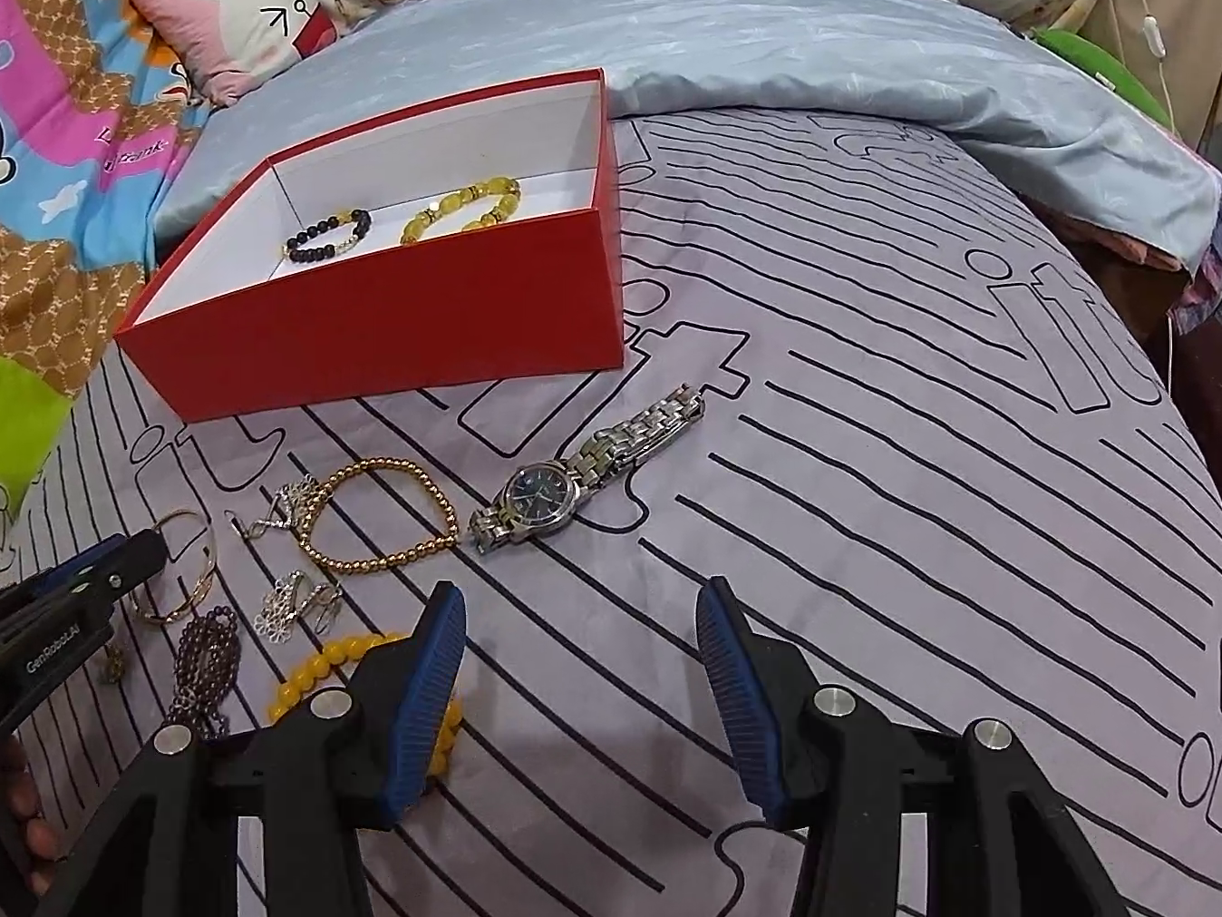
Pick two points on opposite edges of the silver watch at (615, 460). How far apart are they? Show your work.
Actual size ~ 8.6 cm
Edge pixels: (470, 534), (702, 416)
Size in pixels = sqrt((702 - 470)**2 + (534 - 416)**2) = 260 px
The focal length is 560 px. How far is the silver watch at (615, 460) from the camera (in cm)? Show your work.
Depth = focal length * actual size / size in pixels = 560 * 8.6 / 260 = 18.5 cm
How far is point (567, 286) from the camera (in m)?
0.177
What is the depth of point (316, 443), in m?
0.214
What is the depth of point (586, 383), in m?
0.207
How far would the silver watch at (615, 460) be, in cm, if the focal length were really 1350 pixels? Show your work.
Depth = focal length * actual size / size in pixels = 1350 * 8.6 / 260 = 44.7 cm
